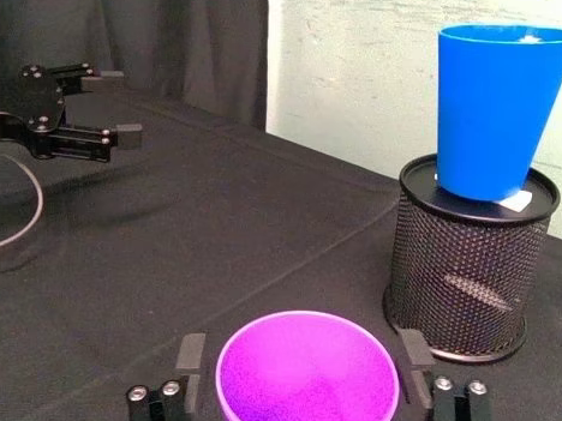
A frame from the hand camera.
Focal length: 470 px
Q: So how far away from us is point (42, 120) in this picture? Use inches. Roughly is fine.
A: 13 in
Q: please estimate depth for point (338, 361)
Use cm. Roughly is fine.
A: 17 cm
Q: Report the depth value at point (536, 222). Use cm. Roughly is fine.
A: 24 cm
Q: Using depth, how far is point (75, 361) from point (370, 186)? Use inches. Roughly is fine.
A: 13 in
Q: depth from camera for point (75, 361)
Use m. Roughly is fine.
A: 0.27 m
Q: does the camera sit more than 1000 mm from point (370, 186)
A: no
